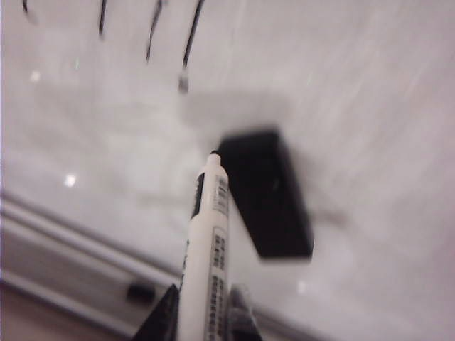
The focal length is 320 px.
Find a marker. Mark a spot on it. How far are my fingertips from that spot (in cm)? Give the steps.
Where the fingertips would meet: at (201, 295), depth ≈ 9.6 cm
Marker: at (204, 277), depth ≈ 9.5 cm
Forward = object depth − fingertip depth = 9.5 − 9.6 = -0.1 cm
Right of the fingertips ≈ 0.1 cm
Down from the fingertips ≈ -0.5 cm
Straight-line distance = √(forward² + right² + down²) = √((-0.1)² + 0.1² + (-0.5)²) = 0.5 cm
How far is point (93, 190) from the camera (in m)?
0.334
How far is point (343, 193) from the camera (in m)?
0.259
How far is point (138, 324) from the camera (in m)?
0.366
